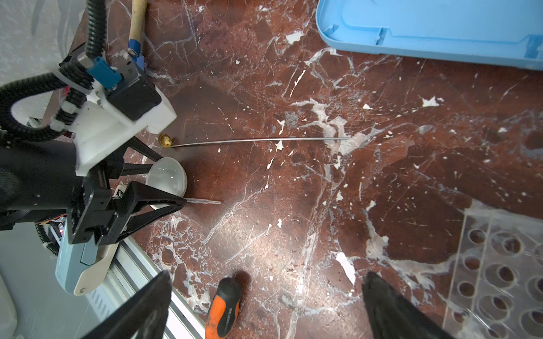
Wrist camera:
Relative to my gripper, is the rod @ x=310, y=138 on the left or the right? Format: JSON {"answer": "right"}
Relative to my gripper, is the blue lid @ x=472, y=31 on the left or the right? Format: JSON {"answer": "right"}
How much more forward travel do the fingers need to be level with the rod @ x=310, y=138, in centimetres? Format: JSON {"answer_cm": 13.4}
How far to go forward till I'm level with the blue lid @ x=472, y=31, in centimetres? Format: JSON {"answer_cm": 12.8}
